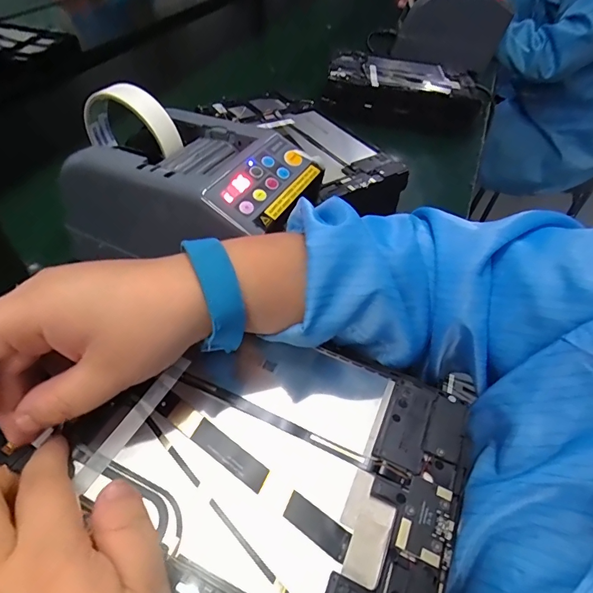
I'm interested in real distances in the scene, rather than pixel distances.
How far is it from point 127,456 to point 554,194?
132.2 centimetres

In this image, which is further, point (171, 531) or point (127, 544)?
point (171, 531)

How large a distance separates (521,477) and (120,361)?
20.0cm

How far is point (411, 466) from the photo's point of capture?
0.213m

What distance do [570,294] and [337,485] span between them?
15.0 cm

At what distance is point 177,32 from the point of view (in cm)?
155.3

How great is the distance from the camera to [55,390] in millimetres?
184

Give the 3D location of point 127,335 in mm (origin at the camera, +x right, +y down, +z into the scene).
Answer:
(-76, 18, 185)

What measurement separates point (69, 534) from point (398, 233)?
218 millimetres

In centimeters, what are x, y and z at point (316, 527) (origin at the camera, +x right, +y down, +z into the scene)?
(1.0, 10.8, 19.4)

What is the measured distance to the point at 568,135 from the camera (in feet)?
3.602

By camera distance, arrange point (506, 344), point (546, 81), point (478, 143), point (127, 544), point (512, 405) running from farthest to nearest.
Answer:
point (546, 81), point (478, 143), point (506, 344), point (512, 405), point (127, 544)

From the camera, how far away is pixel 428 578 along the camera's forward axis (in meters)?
0.182

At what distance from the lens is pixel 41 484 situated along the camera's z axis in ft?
0.562

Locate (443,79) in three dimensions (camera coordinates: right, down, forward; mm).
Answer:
(248, -366, 694)

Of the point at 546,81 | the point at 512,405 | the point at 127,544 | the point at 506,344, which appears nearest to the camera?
the point at 127,544

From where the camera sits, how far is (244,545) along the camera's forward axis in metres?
0.186

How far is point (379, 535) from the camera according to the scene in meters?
0.192

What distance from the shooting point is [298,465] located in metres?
0.211

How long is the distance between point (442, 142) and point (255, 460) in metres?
0.601

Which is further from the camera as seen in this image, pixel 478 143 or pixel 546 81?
pixel 546 81

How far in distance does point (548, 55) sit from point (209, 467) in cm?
121.4

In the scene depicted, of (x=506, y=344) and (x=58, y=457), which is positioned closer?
(x=58, y=457)
